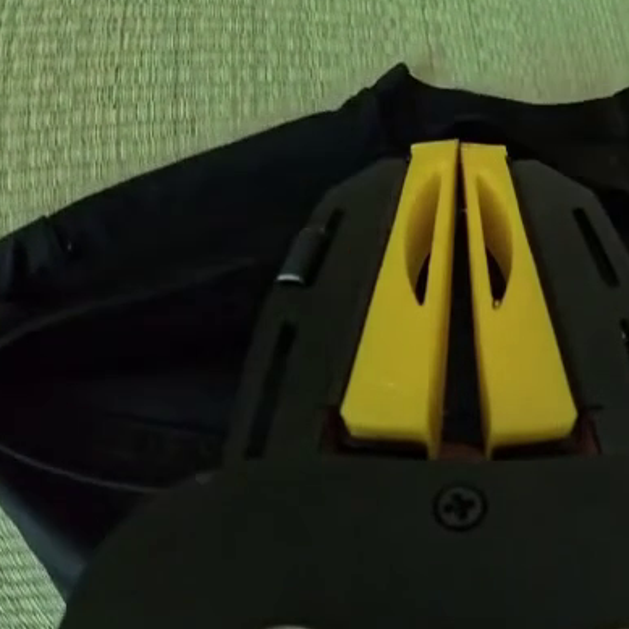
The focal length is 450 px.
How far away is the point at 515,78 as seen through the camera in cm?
29.7

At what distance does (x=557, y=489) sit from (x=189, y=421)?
195mm

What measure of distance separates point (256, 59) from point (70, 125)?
0.114 m

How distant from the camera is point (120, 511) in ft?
0.702

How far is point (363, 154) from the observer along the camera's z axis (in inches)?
9.65

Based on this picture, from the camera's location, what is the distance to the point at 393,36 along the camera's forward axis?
10.51 inches

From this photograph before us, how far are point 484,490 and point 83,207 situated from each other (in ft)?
0.731

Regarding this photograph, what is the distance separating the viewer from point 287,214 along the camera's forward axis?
0.773 ft

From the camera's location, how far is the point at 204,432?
0.741ft

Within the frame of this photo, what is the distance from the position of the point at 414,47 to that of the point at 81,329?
267 mm

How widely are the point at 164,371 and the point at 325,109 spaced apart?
0.172 metres

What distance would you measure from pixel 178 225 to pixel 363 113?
4.65 inches

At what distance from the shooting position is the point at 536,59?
0.988 feet

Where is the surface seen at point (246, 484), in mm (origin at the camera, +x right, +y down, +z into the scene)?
(-10, 24, 65)

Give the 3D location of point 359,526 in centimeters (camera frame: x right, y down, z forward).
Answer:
(0.4, 2.7, 5.8)

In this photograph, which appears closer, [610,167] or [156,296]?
[156,296]

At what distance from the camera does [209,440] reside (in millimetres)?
226

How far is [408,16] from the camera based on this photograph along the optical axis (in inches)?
10.53

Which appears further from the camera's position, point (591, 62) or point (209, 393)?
point (591, 62)

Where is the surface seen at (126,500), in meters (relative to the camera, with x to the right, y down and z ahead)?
(-0.093, 0.092, 0.215)
